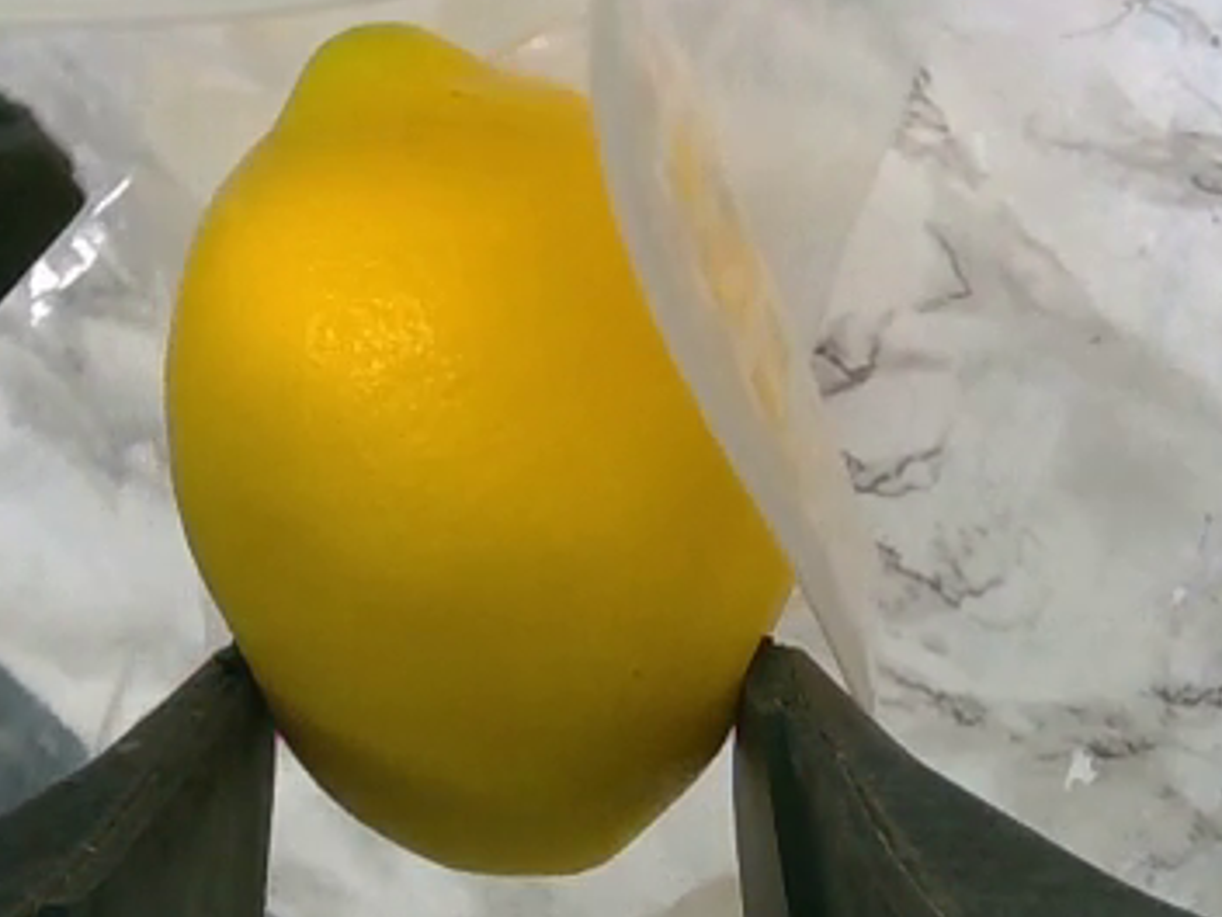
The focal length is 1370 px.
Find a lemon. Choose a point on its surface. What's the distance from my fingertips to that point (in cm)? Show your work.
Where the fingertips would meet: at (530, 682), depth ~ 14.9 cm
Lemon: at (491, 564), depth ~ 11.8 cm
Forward = object depth - fingertip depth = 11.8 - 14.9 = -3.1 cm
Right of the fingertips ~ -0.2 cm
Down from the fingertips ~ -1.4 cm
Distance = sqrt(forward**2 + right**2 + down**2) = sqrt((-3.1)**2 + (-0.2)**2 + (-1.4)**2) = 3.4 cm
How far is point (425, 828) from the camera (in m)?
0.137
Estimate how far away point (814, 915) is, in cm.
11.6
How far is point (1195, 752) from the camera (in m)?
0.290
